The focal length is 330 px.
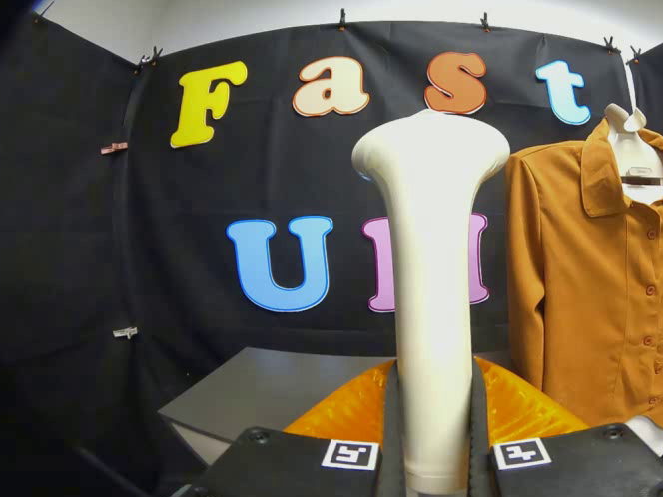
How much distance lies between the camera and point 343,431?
0.089m

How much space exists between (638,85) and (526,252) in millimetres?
1284

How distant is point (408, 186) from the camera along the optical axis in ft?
0.457

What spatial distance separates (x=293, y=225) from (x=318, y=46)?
66.4 cm

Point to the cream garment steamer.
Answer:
(431, 286)

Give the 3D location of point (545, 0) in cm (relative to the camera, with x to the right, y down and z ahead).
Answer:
(77.4, -120.9, 75.1)

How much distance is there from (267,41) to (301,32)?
0.121 meters

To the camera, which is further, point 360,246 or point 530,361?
point 360,246

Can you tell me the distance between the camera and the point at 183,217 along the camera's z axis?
0.941 metres

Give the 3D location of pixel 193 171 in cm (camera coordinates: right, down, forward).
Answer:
(-44.6, -25.1, 92.9)

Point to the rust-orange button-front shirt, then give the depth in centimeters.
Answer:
(617,286), 31.9 centimeters

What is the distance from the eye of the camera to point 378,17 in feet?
2.828

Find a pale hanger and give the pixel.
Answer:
(639,153)

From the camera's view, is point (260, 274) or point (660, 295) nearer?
point (660, 295)

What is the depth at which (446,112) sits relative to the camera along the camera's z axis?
34.16 inches

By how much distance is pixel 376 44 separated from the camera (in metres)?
0.871

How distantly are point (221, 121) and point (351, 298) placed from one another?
730mm

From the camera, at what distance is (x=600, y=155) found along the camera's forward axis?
0.317m

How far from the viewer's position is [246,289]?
3.096 feet

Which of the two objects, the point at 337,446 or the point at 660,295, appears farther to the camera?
the point at 660,295
